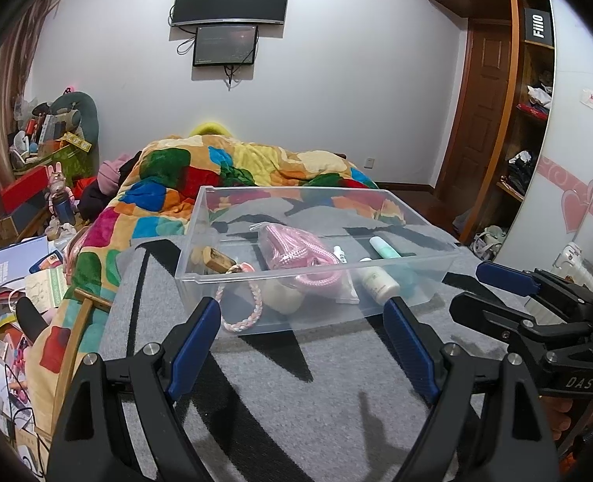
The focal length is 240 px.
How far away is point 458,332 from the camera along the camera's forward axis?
198mm

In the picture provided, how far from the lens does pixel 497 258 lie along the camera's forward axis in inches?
40.43

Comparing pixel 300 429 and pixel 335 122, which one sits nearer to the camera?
pixel 300 429

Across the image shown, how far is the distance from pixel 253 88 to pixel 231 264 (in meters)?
1.552

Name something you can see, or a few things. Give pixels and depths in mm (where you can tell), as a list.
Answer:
- clear bin (439,253)
- patchwork quilt (178,187): 610 mm
- grey-and-black striped blanket (287,406): 141 mm

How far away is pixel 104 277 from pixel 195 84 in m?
1.437

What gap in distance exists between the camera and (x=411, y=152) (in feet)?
6.608

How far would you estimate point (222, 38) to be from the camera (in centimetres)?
102.9

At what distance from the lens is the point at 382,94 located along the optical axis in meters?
1.593

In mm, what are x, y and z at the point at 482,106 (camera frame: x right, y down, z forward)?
(1641, -1179, 1384)

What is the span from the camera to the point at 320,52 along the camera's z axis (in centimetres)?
129.8

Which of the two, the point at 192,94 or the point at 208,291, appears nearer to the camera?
the point at 208,291

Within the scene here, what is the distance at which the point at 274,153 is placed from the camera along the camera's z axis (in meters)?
0.842

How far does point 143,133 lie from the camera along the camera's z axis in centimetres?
129.5

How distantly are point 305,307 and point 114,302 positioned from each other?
0.200 m

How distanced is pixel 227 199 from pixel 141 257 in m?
0.133

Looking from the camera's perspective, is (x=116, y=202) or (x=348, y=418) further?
(x=116, y=202)

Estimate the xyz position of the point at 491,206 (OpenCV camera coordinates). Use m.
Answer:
(1.253, -0.213, 1.162)
